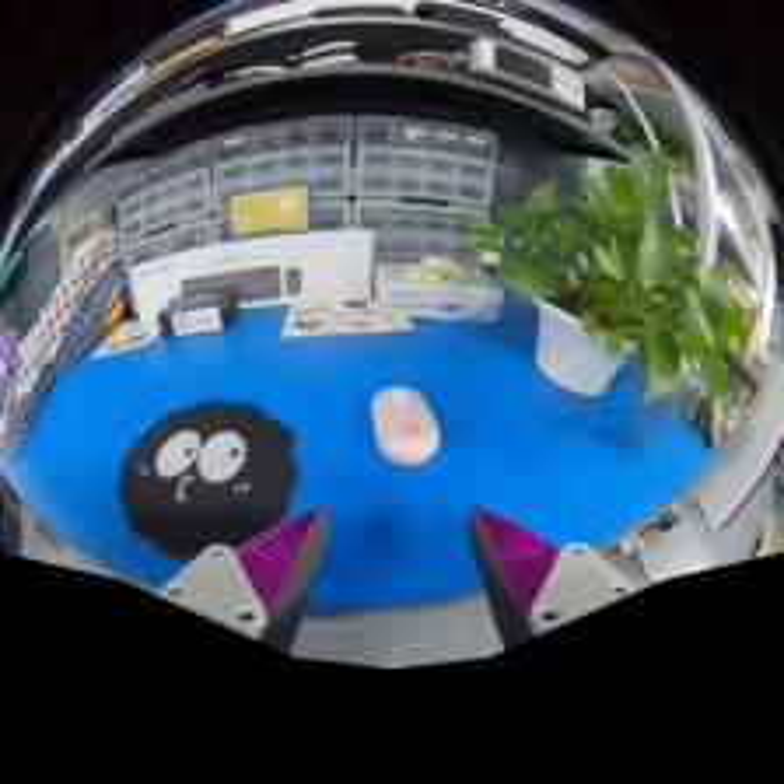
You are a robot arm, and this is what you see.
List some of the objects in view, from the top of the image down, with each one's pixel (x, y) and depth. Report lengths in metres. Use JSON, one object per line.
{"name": "yellow card", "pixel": [271, 211], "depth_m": 0.438}
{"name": "white and blue box", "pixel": [474, 299], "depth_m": 0.511}
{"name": "small black box", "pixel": [208, 309], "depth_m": 0.438}
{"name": "sticker sheet", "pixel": [341, 316], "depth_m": 0.516}
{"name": "pink computer mouse", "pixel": [407, 432], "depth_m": 0.265}
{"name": "black mouse pad", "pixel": [204, 474], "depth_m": 0.241}

